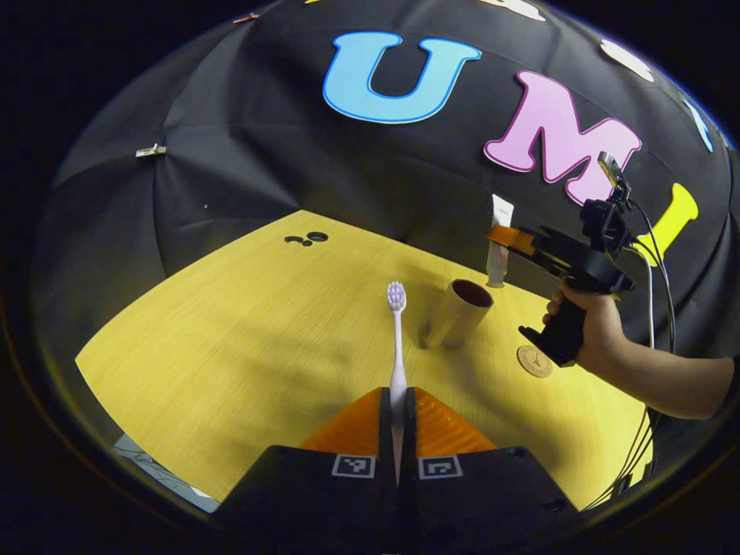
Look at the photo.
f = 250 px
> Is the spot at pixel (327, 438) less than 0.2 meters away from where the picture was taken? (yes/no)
yes
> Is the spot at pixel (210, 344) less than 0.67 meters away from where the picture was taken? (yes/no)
yes
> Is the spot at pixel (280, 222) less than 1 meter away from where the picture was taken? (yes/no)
yes
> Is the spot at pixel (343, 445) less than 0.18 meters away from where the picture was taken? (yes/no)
yes
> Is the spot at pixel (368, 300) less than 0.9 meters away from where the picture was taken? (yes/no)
yes
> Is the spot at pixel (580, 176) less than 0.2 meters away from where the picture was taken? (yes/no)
no
